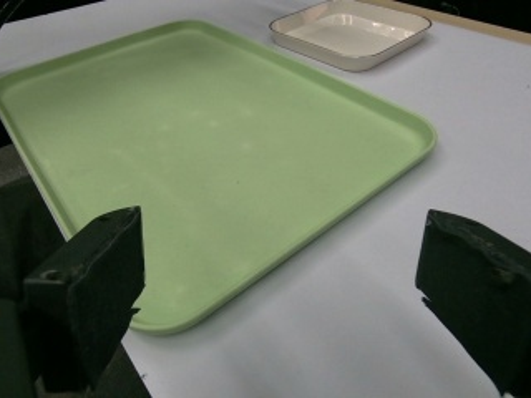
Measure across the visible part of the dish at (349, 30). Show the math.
Actual span ≈ 16.0 cm
Opposite edges: (277, 19), (409, 48)
Span in pixels = √((409 − 277)² + (48 − 19)²) = 135 px
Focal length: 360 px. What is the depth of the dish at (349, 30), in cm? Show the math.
Depth = focal length × actual span / span in pixels = 360 × 16.0 / 135 = 42.7 cm
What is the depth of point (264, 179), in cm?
26.2
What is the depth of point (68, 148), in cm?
30.6
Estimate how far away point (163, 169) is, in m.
0.277
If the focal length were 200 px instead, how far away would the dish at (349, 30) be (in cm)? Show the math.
Depth = focal length × actual span / span in pixels = 200 × 16.0 / 135 = 23.7 cm
